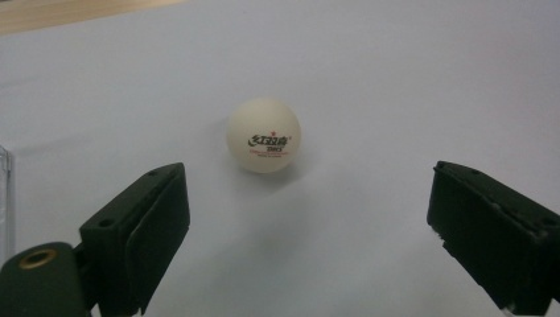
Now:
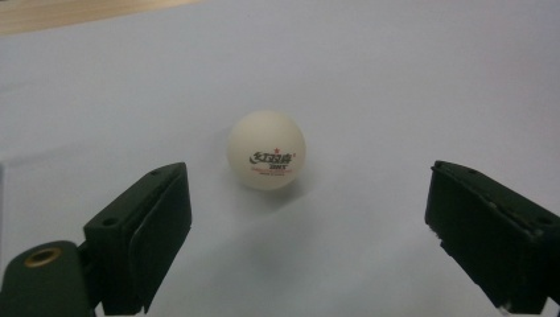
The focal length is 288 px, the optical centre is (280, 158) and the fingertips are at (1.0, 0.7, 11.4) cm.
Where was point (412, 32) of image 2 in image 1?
[407, 29]
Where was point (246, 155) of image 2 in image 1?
[244, 138]
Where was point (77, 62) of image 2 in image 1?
[77, 59]
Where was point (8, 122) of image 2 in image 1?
[14, 115]
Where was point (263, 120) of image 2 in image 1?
[260, 106]
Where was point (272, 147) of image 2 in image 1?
[269, 130]
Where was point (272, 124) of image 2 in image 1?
[269, 109]
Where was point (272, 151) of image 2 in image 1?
[269, 134]
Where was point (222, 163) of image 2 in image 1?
[222, 150]
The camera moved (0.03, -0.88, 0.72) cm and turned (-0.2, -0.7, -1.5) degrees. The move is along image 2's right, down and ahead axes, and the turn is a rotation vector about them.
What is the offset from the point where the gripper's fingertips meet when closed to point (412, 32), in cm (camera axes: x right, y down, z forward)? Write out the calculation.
Match in image 1: (407, 29)
Lens distortion: small
Corrected for the turn = (407, 29) rotated by (0.2, 0.7, 1.5) degrees = (415, 31)
Disparity in x = 415 − 412 = 3 px, too small to triangulate
Depth ≈ 25.3 cm
Right of the camera ≈ 11.8 cm
Down from the camera ≈ -11.2 cm
Offset = (right, down, depth) − fingertips = (11.8, -11.2, 25.3) − (1.0, 0.7, 11.4) = (10.8, -11.9, 13.9) cm
If I closed now, would that point be between the fingertips? no
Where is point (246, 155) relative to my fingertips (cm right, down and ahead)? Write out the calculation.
Match in image 1: (244, 138)
Lens distortion: small
Corrected for the turn = (244, 138) rotated by (0.2, 0.7, 1.5) degrees = (248, 136)
Disparity in y = 136 − 155 = -19 px
Pixels from centre = 136 − 158 = -22 px
Depth = (focal length × move down − pixels from centre × move ahead) ÷ disparity = (288 × (-0.88) − (-22) × 0.72) ÷ (-19) = (-253.44 − (-15.84)) ÷ (-19) = -237.6 ÷ (-19) = 12.5 cm
Right of the camera = (x − centre x) × depth ÷ focal length = (246 − 280) × 12.5 ÷ 288 = -1.5 cm
Down from the camera = (y − centre y) × depth ÷ focal length = (155 − 158) × 12.5 ÷ 288 = -0.1 cm
Offset = (right, down, depth) − fingertips = (-1.5, -0.1, 12.5) − (1.0, 0.7, 11.4) = (-2.5, -0.8, 1.1) cm
If I closed now, would that point be between the fingertips? maybe
